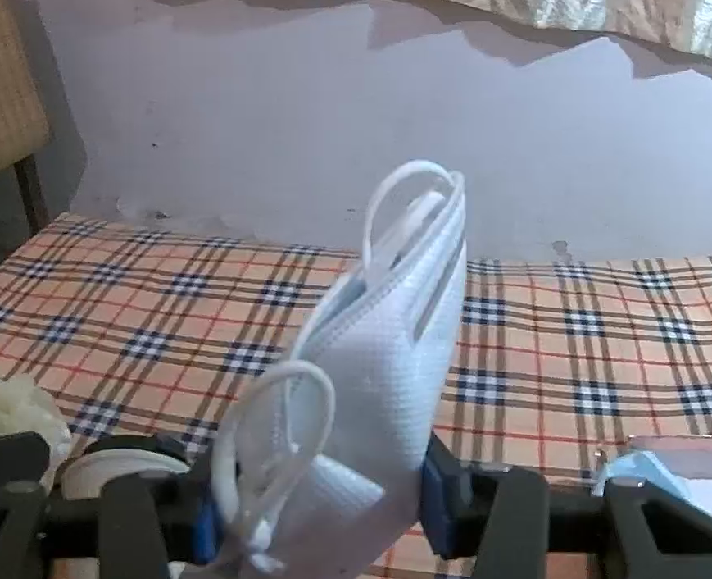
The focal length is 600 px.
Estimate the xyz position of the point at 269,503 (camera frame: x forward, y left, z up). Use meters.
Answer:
(0.104, 0.015, -0.038)

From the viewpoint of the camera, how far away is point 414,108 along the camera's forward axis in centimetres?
103.3

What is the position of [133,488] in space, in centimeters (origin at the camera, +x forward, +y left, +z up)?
(8.8, 3.5, -3.1)

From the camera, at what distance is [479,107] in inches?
39.40

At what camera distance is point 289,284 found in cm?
61.8

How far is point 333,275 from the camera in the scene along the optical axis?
63.3 cm

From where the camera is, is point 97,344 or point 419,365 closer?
point 419,365

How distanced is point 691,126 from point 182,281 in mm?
857

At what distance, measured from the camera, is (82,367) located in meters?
0.510

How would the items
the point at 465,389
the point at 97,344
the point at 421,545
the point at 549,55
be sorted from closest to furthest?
the point at 421,545 < the point at 465,389 < the point at 97,344 < the point at 549,55

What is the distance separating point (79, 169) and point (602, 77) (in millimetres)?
1101

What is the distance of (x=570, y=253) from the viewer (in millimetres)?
1100

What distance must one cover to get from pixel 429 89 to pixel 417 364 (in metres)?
0.969

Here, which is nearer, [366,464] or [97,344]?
[366,464]

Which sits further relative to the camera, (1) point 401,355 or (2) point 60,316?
(2) point 60,316

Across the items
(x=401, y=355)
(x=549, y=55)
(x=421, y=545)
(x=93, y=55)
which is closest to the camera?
(x=401, y=355)

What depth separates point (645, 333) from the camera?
0.542 meters

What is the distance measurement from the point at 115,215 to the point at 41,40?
0.440m

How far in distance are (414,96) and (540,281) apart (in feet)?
1.725

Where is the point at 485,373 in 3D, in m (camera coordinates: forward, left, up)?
(0.504, -0.109, -0.070)

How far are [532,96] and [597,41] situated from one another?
15.0cm

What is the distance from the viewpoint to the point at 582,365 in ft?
1.679

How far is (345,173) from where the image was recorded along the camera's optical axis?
1.130m
